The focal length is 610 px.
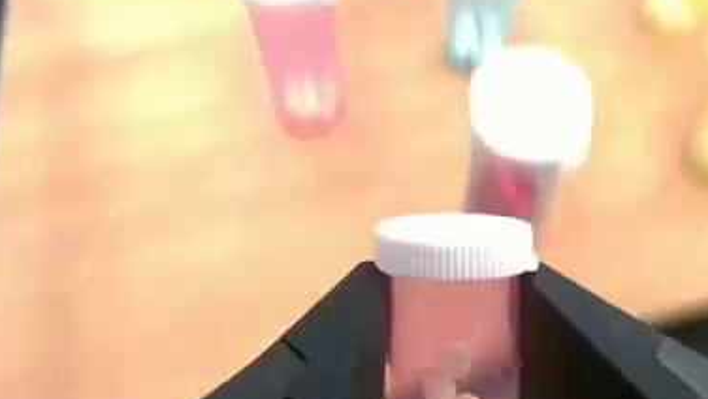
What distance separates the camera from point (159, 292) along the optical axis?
0.585 ft

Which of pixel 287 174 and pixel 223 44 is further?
pixel 223 44

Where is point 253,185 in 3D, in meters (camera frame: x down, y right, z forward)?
(-0.004, -0.031, 0.194)

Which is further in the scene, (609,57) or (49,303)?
(609,57)

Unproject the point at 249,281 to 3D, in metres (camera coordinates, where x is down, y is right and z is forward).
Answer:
(0.023, -0.029, 0.177)

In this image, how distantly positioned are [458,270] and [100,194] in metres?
0.14

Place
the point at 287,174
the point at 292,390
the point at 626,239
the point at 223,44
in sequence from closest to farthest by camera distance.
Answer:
the point at 292,390 → the point at 626,239 → the point at 287,174 → the point at 223,44

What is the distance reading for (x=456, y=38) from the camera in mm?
203

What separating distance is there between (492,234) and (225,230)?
109mm

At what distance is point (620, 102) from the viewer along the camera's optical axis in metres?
0.20

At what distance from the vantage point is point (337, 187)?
191mm

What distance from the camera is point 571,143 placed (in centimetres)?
12.2

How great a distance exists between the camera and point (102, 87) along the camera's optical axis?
0.22 meters

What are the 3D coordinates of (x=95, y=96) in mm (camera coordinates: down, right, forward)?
(-35, -88, 218)

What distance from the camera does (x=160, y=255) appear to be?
184mm

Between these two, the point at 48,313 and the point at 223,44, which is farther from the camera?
the point at 223,44

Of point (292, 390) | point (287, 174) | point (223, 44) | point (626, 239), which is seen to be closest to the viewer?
point (292, 390)

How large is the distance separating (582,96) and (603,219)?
62 mm

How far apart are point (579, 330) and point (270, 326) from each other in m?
0.11

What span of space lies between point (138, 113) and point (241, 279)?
0.243ft

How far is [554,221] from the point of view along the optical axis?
0.583 ft

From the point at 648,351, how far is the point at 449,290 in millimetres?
31

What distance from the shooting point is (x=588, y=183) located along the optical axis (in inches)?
7.24
